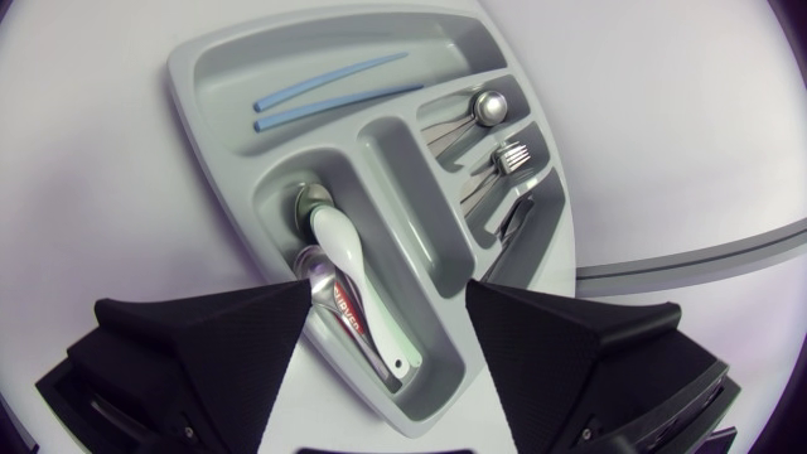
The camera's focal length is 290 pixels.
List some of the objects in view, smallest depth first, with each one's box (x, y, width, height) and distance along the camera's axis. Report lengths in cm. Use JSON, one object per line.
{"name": "silver metal spoon", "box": [294, 245, 108, 147], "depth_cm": 16.1}
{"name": "silver metal spoon", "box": [295, 183, 39, 59], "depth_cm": 16.1}
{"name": "white plastic spoon", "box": [310, 206, 100, 172], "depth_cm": 16.2}
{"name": "blue chopstick", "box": [253, 83, 171, 49], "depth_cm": 16.3}
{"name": "blue chopstick", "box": [253, 52, 156, 60], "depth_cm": 16.8}
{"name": "gray cutlery tray", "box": [168, 6, 399, 430], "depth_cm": 21.1}
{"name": "silver metal spoon", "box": [422, 91, 86, 67], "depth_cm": 31.7}
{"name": "silver metal fork", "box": [460, 143, 71, 73], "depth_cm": 33.2}

